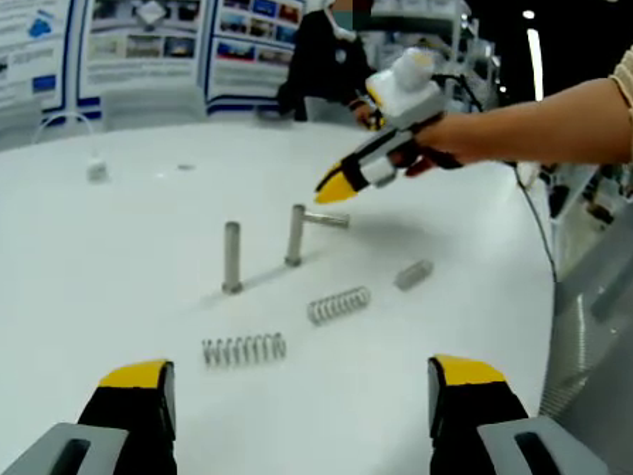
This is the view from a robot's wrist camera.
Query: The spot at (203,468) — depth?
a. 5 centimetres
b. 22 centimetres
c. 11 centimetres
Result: c
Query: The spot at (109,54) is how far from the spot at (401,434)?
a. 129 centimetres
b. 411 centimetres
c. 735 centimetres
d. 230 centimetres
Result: d
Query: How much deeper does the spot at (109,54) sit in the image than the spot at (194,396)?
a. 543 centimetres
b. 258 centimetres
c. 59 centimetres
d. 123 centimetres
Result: d
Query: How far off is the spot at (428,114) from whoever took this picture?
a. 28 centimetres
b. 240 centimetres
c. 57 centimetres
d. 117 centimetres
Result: a
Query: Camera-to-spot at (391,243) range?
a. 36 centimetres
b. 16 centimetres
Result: a
